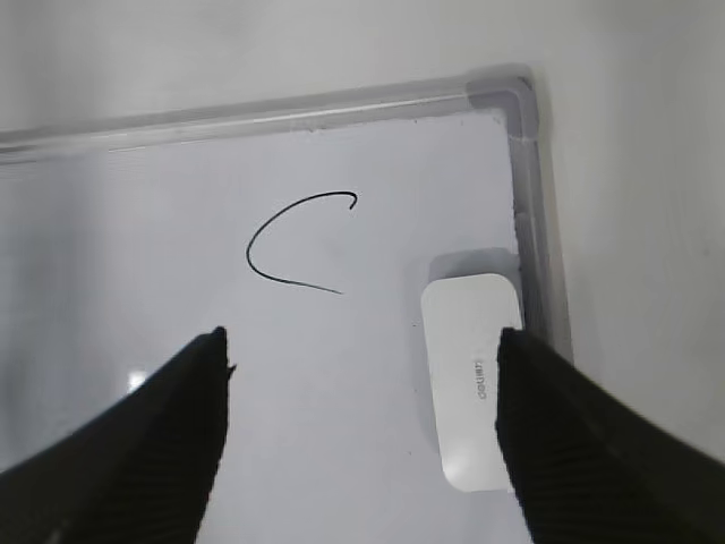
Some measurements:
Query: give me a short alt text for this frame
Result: A gripper over a whiteboard with a dark curved pen stroke and a white rounded block near the board's edge.
Query: How far back from the lens is the eraser near (474, 380)? In m, please. Leave out the unit.
Result: 0.342
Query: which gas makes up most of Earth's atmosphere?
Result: Nitrogen
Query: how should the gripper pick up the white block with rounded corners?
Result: Close the fingers across its two long sides and lift it straight up off the board.
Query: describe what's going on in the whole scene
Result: The camera looks down at a framed whiteboard lying on a pale surface, with one dark curved stroke drawn on it. A white rounded block rests near the right edge of the board. Two dark gripper fingers reach in from the bottom corners.
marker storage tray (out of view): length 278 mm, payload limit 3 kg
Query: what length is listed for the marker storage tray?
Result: The marker storage tray is listed as 278 mm long.
Query: At what distance from the camera does the spot at pixel (455, 478) appear? In m, please. Leave out the unit.
Result: 0.347
